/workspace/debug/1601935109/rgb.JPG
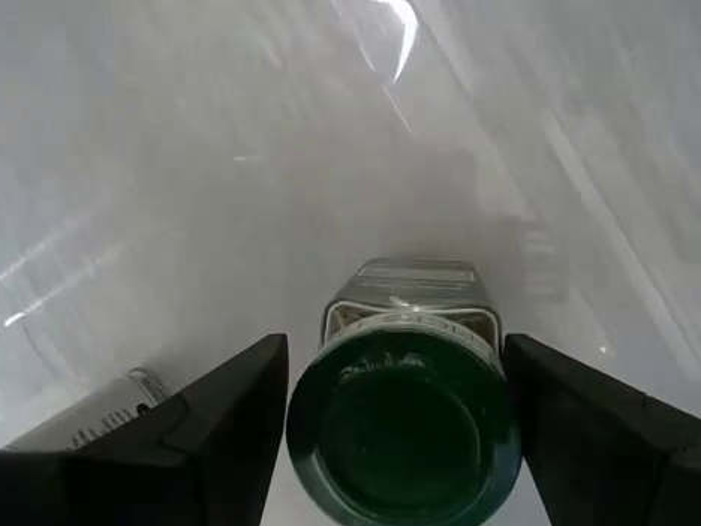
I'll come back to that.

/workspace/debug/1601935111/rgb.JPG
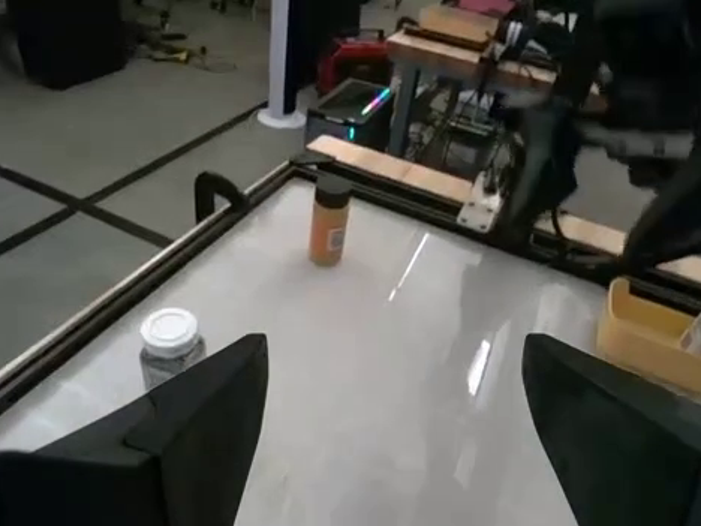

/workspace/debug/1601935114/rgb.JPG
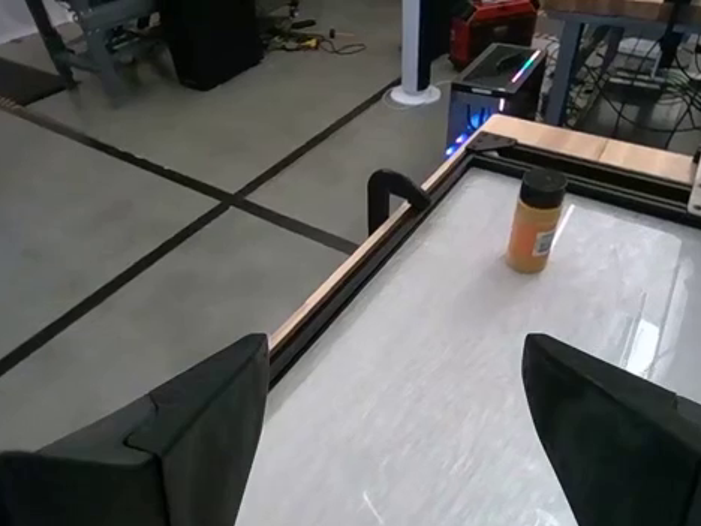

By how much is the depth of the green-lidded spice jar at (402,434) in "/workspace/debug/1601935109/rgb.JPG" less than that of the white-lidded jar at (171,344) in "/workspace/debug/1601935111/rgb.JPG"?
29.2 cm
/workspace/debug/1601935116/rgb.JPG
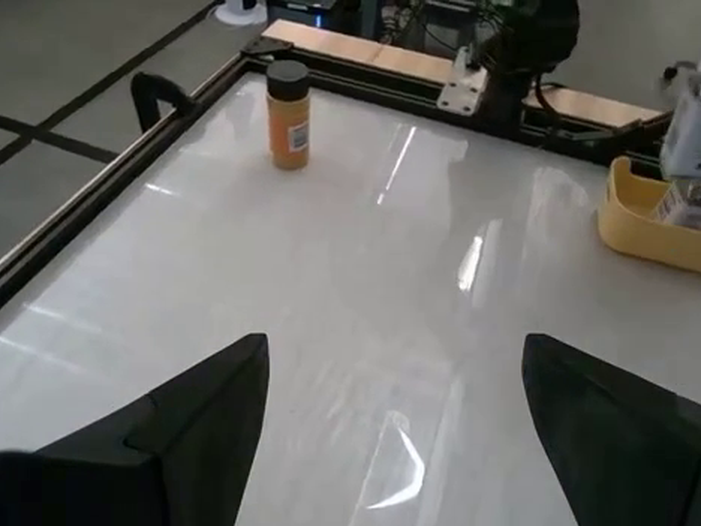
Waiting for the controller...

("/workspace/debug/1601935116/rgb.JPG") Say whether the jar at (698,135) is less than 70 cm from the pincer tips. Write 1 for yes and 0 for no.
1
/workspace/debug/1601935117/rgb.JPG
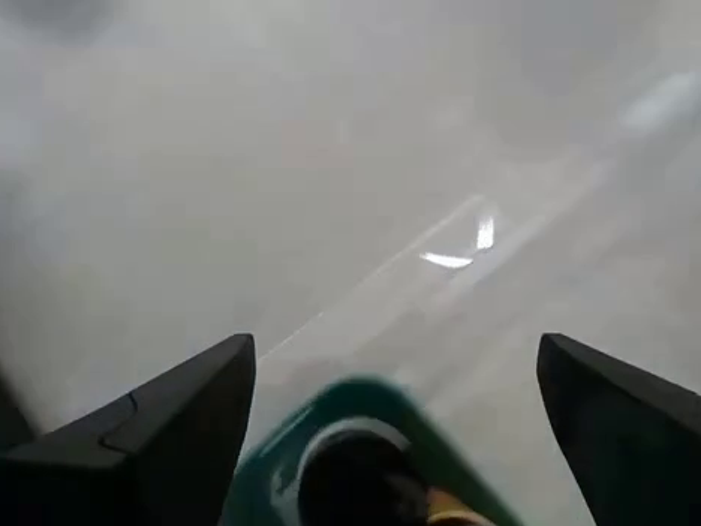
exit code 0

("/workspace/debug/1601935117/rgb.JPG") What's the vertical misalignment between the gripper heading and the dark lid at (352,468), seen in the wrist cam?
Down by 7.1 cm
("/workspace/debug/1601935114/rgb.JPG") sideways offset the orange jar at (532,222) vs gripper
Right by 17.5 cm
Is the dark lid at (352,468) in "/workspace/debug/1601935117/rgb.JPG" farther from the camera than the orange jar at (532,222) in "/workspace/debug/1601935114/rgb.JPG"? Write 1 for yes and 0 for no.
0
